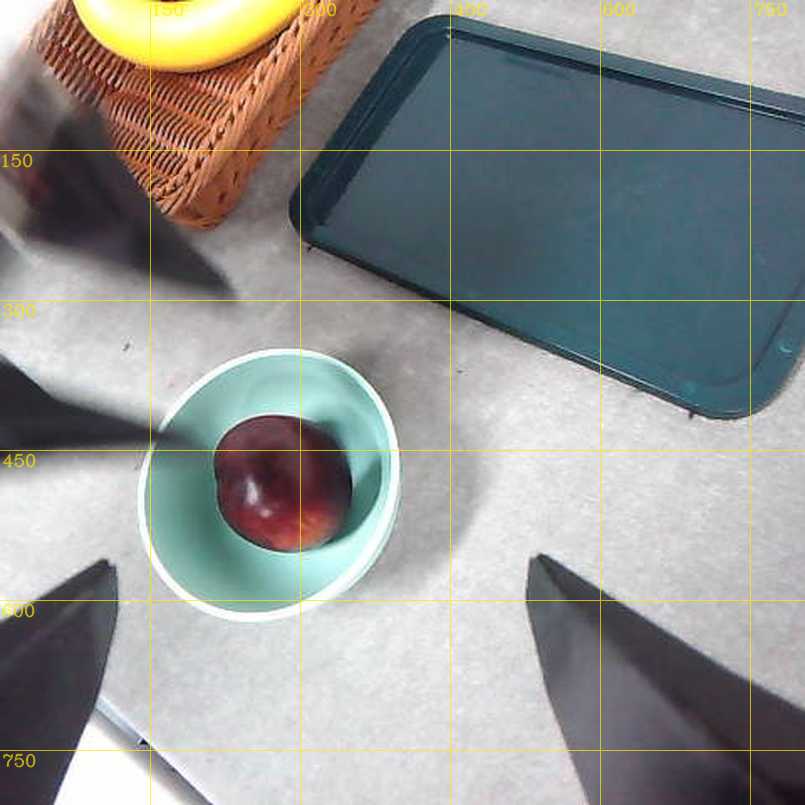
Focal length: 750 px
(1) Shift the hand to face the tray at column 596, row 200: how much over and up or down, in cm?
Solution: Needs 13.7 cm right and 2.8 cm up to point at the tray at column 596, row 200.
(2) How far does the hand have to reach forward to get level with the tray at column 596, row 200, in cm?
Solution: Close to 28.5 cm.
